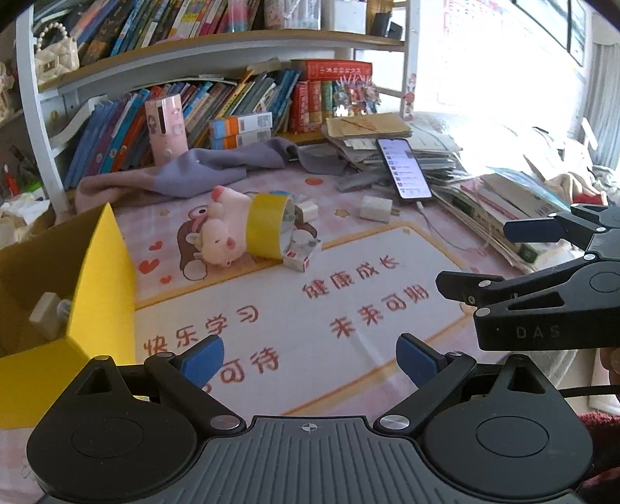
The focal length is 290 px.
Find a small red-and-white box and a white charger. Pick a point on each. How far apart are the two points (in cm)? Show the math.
Small red-and-white box: at (298, 261), depth ≈ 36.5 cm
White charger: at (376, 209), depth ≈ 45.3 cm
Offset in the image plane ≈ 15.0 cm
Depth offset = 45.3 - 36.5 = 8.8 cm
Distance = √(offset in the image plane² + depth offset²) = √(15.0² + 8.8²) = 17.4 cm
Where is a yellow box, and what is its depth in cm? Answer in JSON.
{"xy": [104, 279], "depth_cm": 23.5}
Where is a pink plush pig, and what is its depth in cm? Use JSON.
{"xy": [223, 229], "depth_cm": 34.4}
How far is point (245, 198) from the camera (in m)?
0.366
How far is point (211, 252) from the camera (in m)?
0.342
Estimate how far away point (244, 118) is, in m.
0.592
